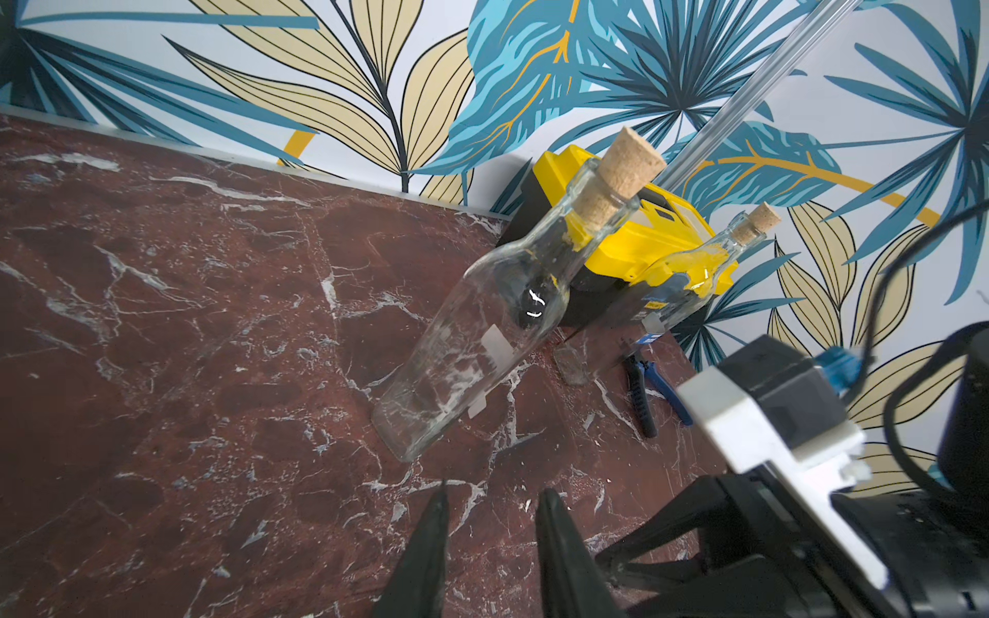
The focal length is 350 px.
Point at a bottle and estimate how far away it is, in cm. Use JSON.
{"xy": [502, 307], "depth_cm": 18.0}
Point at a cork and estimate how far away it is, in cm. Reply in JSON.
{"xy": [764, 217], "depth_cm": 30.6}
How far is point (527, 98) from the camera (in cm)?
50.1
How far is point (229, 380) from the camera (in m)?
0.262
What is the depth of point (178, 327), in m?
0.264
